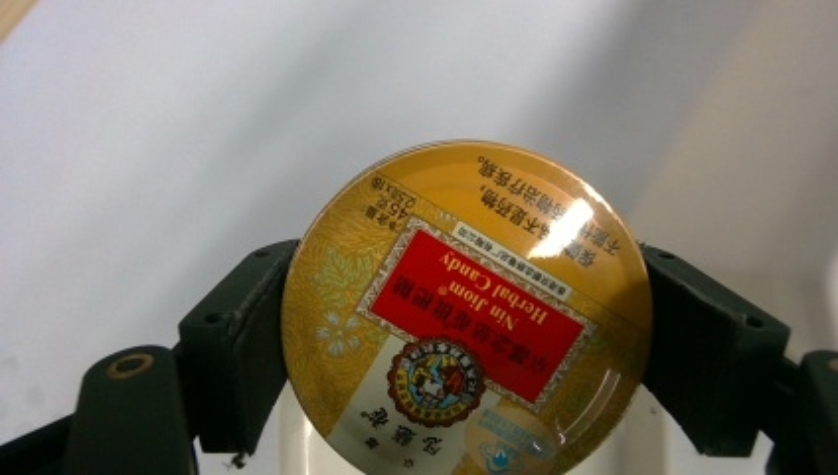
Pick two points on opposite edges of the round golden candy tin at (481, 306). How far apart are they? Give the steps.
Actual size ≈ 6.8 cm
Edge pixels: (283, 306), (649, 306)
Size in pixels = 649 - 283 = 366 px
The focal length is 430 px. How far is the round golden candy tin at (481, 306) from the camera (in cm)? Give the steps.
Distance from the camera = focal length · actual size / size in pixels = 430 · 6.8 / 366 = 8.0 cm
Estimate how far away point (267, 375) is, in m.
0.077
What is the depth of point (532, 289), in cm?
7.8
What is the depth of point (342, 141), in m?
0.210
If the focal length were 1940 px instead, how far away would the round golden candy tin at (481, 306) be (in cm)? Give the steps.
Distance from the camera = focal length · actual size / size in pixels = 1940 · 6.8 / 366 = 36.0 cm
